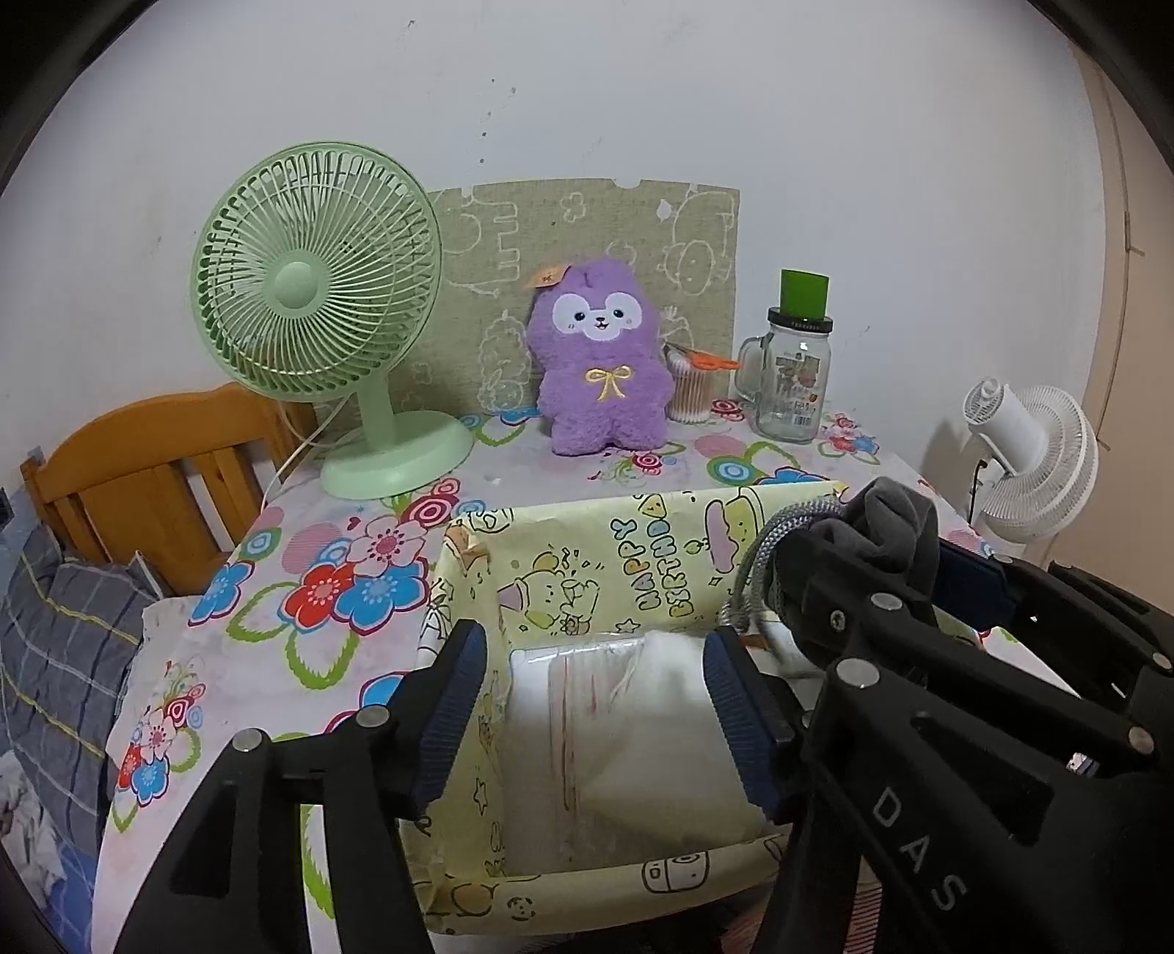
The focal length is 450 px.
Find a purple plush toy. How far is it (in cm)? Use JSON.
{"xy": [602, 353], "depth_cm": 41.4}
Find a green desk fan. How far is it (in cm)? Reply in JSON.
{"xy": [315, 279], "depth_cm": 24.4}
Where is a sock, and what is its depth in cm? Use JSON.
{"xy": [896, 529], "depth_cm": 9.7}
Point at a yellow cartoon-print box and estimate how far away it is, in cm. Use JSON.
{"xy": [588, 514], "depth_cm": 19.4}
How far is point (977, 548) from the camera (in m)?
0.299
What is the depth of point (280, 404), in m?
0.455
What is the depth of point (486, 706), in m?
0.166
